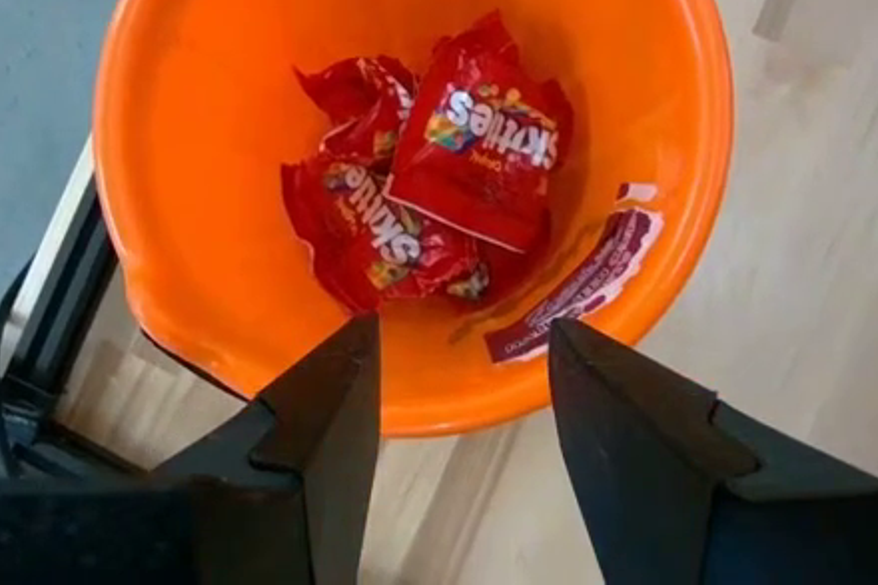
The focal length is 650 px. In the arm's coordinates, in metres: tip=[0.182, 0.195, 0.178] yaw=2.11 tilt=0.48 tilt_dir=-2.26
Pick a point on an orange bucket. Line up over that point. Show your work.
Orange bucket: pixel (186, 66)
Where the gripper would land: (496, 321)
Gap right in the picture ≈ -0.091 m
Gap up in the picture ≈ 0.079 m
Picture right, in the arm's axes = (cos(yaw), sin(yaw)) = (cos(2.11), sin(2.11)) = (-0.513, 0.858)
Picture up, in the arm's axes = (-sin(yaw), cos(yaw)) = (-0.858, -0.513)
Move = gap right × picture right + gap up × picture up = -0.091 × (-0.513, 0.858) + 0.079 × (-0.858, -0.513) = (-0.021, -0.119) m
Goal = tip + move = (0.182, 0.195) + (-0.021, -0.119) = (0.161, 0.076) m
Length of the move = √((-0.021)² + (-0.119)²) = 0.121 m
Already lined up (within 0.02 m)? 0.121 ≥ 0.02, so no
